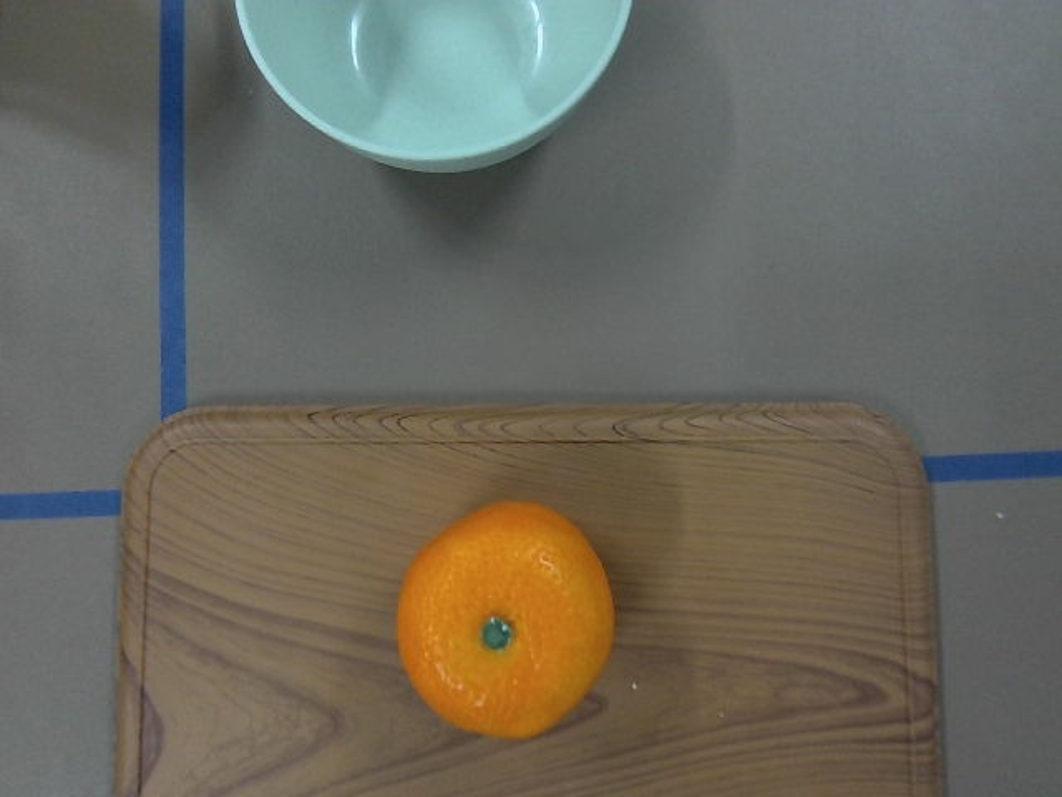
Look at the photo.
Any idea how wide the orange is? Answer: 69 mm
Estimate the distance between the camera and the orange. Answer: 231 mm
